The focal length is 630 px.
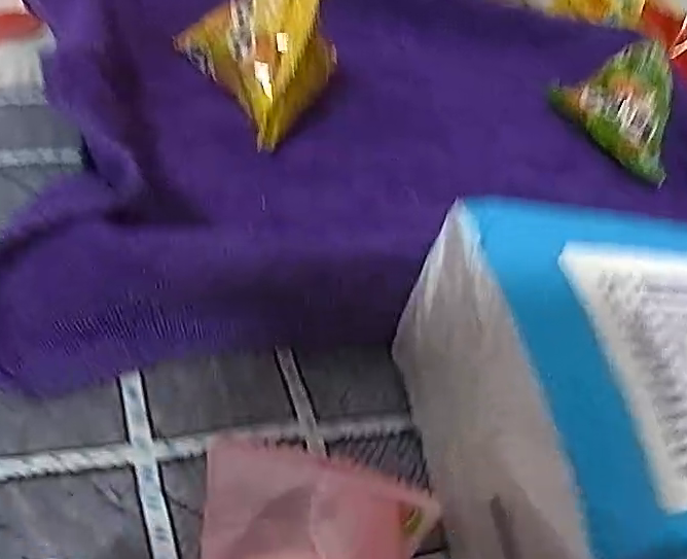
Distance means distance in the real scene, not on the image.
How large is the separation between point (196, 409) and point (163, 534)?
34 mm

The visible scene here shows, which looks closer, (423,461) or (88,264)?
(88,264)

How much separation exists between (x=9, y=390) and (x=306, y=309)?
79 mm

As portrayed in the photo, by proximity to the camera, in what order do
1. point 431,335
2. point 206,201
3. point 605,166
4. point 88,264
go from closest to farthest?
point 88,264 → point 431,335 → point 206,201 → point 605,166

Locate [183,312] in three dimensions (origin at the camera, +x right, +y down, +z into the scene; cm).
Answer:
(-3.8, 0.8, 15.0)

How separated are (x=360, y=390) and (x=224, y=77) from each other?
0.138 metres

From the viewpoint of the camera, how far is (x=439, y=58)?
0.313m

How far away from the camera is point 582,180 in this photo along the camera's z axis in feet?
0.902

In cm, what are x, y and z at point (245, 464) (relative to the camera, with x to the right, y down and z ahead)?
(-2.1, 4.0, 13.2)

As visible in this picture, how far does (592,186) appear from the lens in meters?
0.274

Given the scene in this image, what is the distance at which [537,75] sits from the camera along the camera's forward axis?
0.332 m

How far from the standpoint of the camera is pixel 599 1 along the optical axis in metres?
0.397

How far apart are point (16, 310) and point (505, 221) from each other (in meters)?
0.115

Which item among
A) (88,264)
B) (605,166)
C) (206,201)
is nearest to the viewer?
(88,264)

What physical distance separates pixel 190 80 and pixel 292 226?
9.1cm

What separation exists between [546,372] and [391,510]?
0.043 metres

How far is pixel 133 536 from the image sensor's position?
127 mm

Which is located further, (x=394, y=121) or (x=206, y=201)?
(x=394, y=121)

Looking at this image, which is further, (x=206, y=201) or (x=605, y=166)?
(x=605, y=166)

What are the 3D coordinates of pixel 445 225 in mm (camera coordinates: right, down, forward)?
(24, -13, 147)

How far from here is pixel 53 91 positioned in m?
0.168

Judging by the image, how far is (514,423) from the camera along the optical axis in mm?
121

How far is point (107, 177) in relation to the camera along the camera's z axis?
0.141 m
